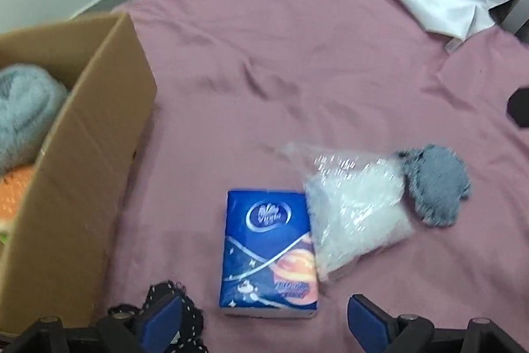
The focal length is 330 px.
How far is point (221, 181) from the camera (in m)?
0.22
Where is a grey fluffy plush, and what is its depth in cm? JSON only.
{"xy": [12, 120], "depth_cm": 16.1}
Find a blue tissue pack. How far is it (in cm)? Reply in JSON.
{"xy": [269, 251], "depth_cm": 17.5}
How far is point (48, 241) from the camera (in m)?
0.12
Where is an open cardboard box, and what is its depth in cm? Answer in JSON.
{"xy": [92, 173], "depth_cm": 15.8}
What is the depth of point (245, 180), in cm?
21.6
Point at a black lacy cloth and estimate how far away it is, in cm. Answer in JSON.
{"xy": [180, 351], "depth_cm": 16.1}
